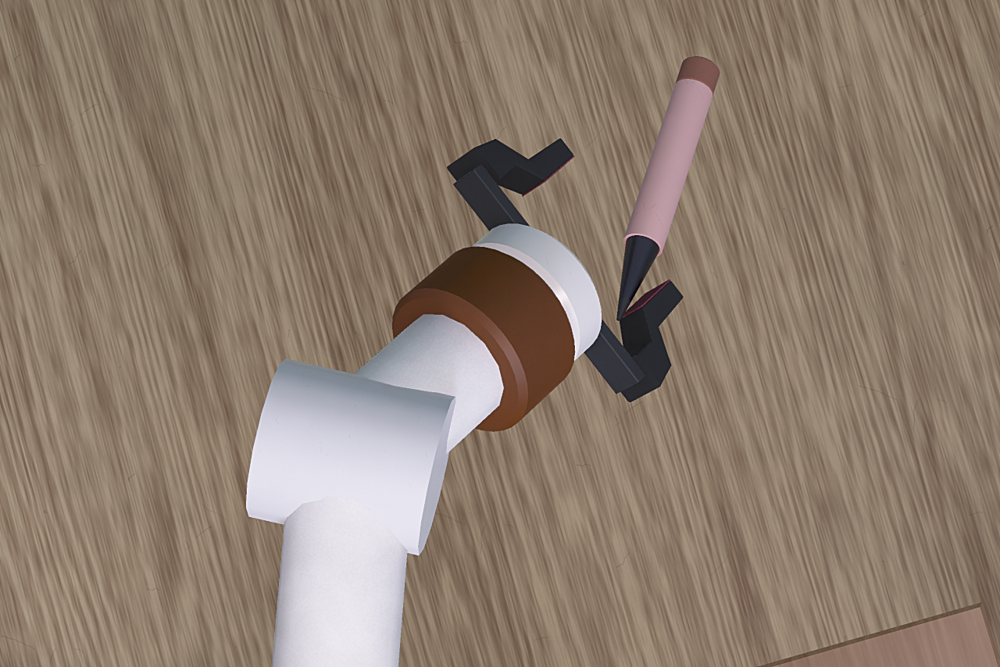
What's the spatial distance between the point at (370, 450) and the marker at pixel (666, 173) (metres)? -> 0.24
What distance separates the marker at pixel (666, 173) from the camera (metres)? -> 1.39
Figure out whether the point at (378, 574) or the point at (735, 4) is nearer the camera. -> point at (378, 574)
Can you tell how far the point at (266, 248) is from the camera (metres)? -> 2.23
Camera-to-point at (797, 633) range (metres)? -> 2.18
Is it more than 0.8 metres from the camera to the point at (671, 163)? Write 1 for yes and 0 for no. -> 1
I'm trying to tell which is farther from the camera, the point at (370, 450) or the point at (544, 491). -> point at (544, 491)
